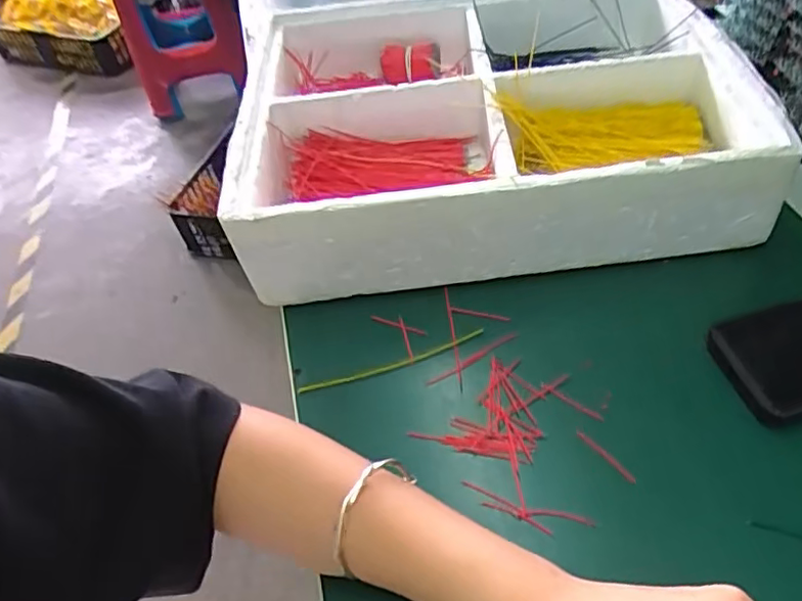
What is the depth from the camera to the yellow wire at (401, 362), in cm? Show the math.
Edge pixels: (297, 393), (483, 333)
Actual span parallel to the image plane ≈ 12.9 cm
Apparent span = √((483 − 297)² + (393 − 333)²) = 195 px
Focal length ≈ 610 px
Distance from the camera = focal length × actual span ÷ apparent span = 610 × 12.9 ÷ 195 = 40.4 cm
